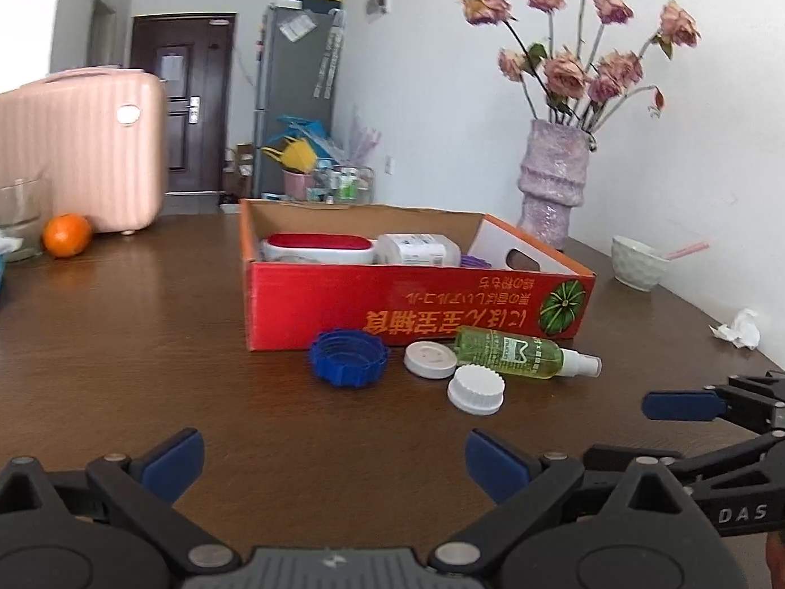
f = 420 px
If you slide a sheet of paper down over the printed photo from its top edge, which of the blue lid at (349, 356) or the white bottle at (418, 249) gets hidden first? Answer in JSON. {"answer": "the white bottle"}
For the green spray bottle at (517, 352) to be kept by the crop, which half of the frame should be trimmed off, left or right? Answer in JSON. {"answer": "left"}
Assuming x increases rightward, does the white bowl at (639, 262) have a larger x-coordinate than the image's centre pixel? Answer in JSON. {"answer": "yes"}
